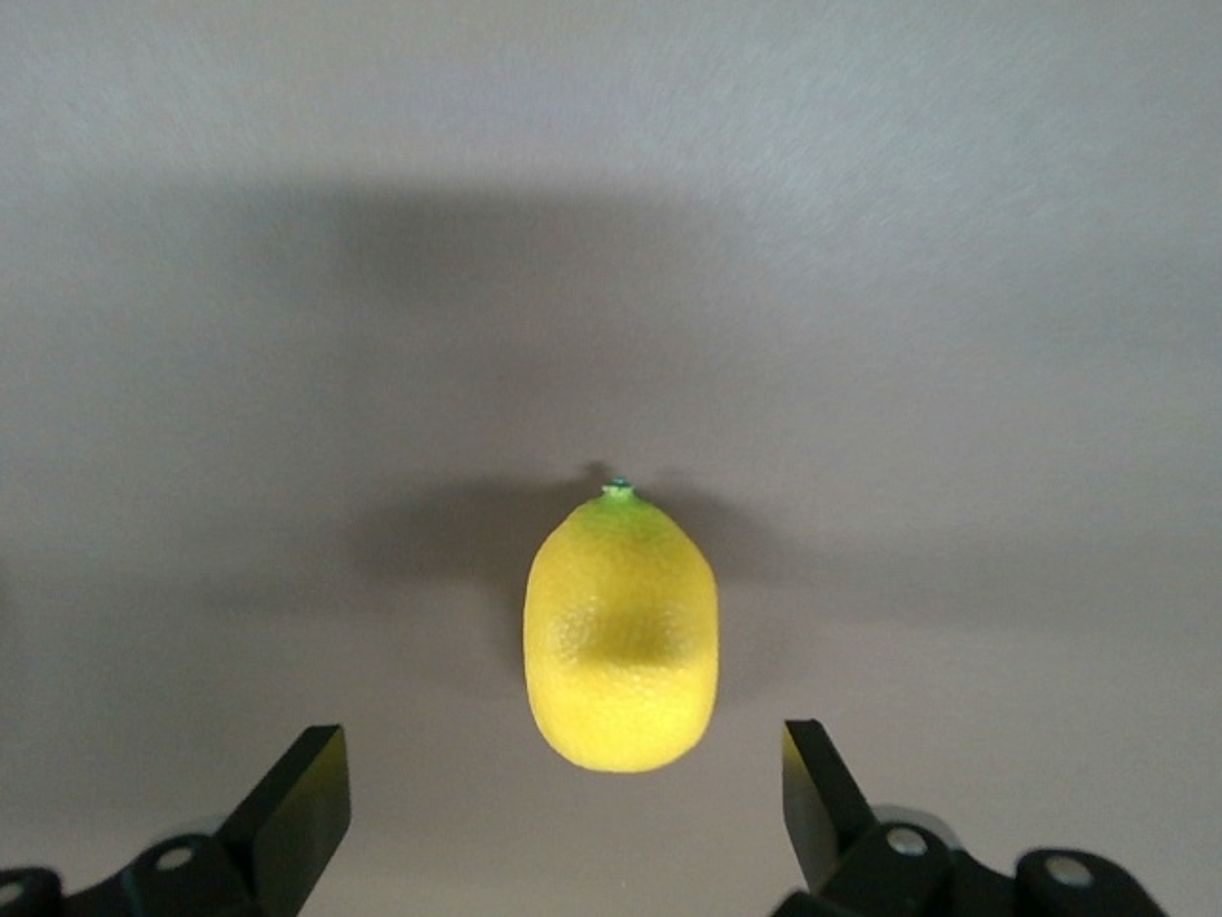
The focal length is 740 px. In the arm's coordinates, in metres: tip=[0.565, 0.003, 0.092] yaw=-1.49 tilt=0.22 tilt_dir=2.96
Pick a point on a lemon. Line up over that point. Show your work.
Lemon: at (621, 631)
Spot straight below the gripper: (582, 633)
Gap right in the picture: about 0.011 m
Gap up in the picture: about 0.001 m
Picture right, in the arm's axes = (cos(yaw), sin(yaw)) = (cos(-1.49), sin(-1.49)) = (0.081, -0.997)
Picture up, in the arm's axes = (-sin(yaw), cos(yaw)) = (0.997, 0.081)
Move = gap right * picture right + gap up * picture up = 0.011 * (0.081, -0.997) + 0.001 * (0.997, 0.081) = (0.002, -0.011) m
New position = tip + move = (0.565, 0.003) + (0.002, -0.011) = (0.567, -0.008) m
Distance to move = sqrt(0.002^2 + (-0.011)^2) = 0.011 m
Lined up before the move (within 0.02 m)? 0.011 < 0.02, so yes
